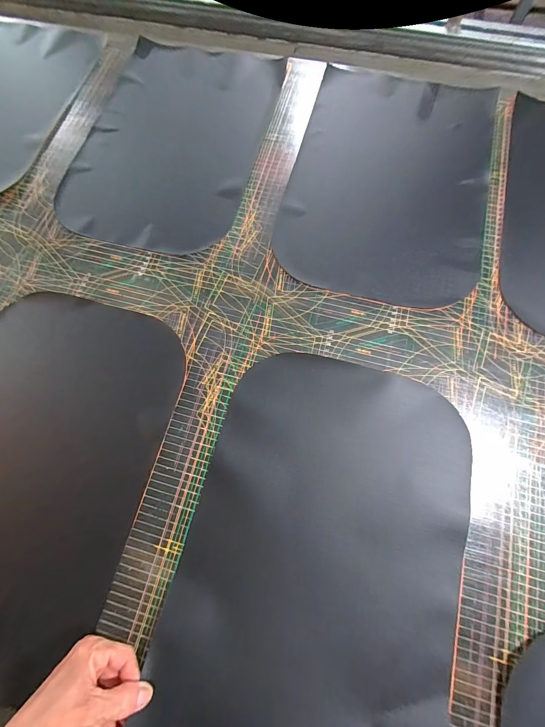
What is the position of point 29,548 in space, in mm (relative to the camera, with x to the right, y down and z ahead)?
(-319, 242, 388)

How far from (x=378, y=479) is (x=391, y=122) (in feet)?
1.994

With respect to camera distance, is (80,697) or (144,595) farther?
(144,595)

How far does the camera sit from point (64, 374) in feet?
1.420

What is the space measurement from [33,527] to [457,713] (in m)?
0.545

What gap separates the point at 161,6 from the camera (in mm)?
615

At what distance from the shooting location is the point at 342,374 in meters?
0.404

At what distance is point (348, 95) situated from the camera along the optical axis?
21.67 inches

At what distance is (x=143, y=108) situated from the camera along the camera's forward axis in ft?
1.858

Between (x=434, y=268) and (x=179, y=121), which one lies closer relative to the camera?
(x=434, y=268)

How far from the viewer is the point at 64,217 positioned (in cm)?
49.8

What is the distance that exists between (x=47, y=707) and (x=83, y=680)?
0.093 feet

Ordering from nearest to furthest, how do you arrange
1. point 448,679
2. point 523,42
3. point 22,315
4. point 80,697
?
point 80,697
point 448,679
point 22,315
point 523,42

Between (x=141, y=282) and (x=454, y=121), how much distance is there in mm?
608

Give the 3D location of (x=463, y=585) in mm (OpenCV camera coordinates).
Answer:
(221, 256, 343)

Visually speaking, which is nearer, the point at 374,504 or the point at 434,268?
the point at 374,504

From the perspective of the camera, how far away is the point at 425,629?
330 millimetres

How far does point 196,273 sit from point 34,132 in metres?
0.526

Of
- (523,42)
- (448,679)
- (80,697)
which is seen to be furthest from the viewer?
(523,42)

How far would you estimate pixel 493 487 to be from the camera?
1.217 feet

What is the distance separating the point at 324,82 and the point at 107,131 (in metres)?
0.414

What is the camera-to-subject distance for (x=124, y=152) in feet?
1.759

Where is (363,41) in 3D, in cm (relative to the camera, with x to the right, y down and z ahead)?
(17.7, -62.5, 57.7)
